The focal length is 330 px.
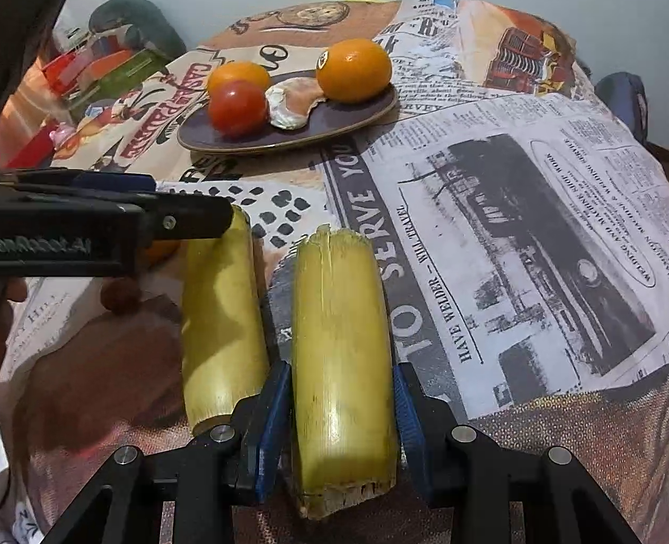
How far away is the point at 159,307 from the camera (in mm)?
161

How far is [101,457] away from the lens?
0.103m

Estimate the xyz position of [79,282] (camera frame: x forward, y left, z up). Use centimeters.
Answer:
(19.0, 19.0, -0.4)

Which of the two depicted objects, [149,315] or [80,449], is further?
[149,315]

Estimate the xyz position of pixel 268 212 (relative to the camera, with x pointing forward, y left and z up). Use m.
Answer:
(0.194, 0.040, 0.036)

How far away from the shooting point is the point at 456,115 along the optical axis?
0.757 feet

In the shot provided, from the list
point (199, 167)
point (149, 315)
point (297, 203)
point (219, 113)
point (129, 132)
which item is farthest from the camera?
point (129, 132)

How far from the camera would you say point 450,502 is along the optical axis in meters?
0.060

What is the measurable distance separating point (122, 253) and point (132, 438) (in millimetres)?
88

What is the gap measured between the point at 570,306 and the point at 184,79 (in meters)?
0.559

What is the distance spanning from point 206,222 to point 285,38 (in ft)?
1.556

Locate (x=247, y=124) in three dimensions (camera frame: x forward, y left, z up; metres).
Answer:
(0.230, 0.067, 0.115)

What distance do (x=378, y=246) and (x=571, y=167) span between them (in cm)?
15.7

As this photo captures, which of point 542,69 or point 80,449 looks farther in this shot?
point 542,69

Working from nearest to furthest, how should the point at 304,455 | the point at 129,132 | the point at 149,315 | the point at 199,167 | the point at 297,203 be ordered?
the point at 304,455
the point at 149,315
the point at 297,203
the point at 199,167
the point at 129,132

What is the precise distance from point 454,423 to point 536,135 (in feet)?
0.745

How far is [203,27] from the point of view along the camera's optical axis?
115.1cm

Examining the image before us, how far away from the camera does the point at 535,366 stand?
11.5 centimetres

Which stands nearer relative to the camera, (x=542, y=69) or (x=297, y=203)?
(x=297, y=203)

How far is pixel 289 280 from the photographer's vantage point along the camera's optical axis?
164 mm

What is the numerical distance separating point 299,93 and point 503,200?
20.2 cm

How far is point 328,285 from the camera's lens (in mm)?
121

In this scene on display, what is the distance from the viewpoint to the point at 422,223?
173mm
